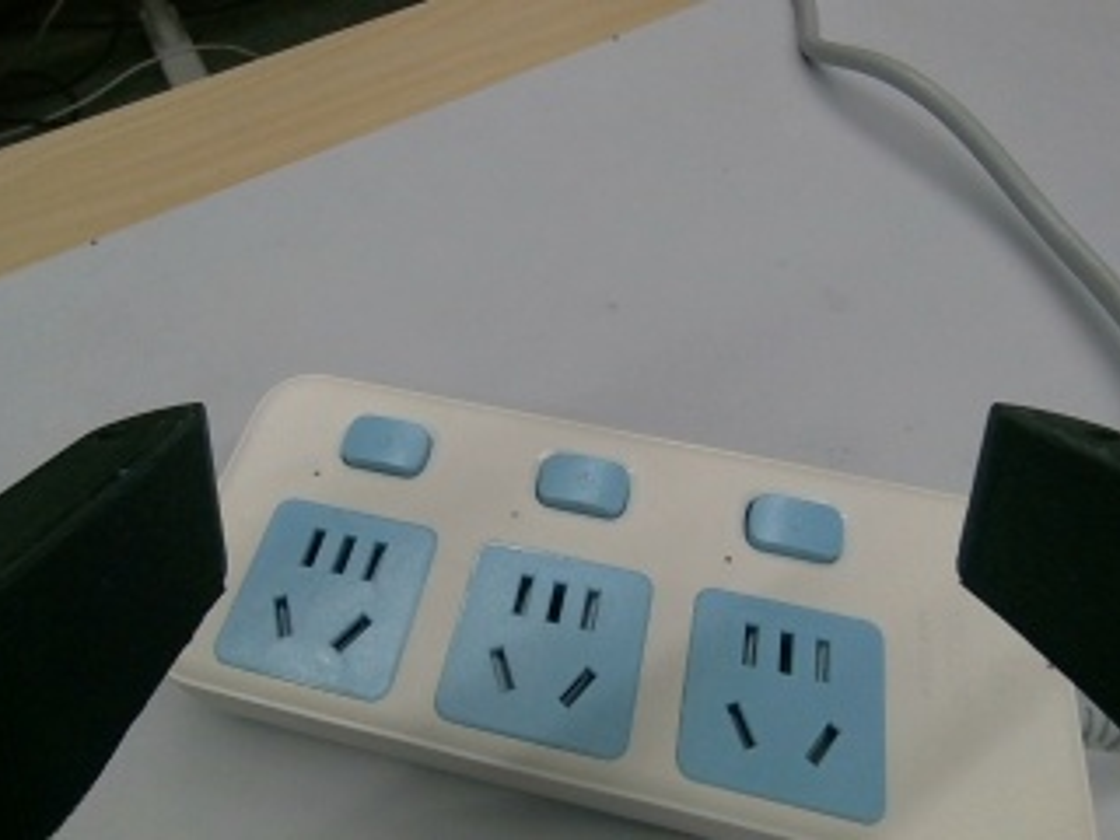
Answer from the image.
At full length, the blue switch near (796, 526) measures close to 19 millimetres.
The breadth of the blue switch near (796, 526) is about 11 millimetres.
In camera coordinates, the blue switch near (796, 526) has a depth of 147 millimetres.
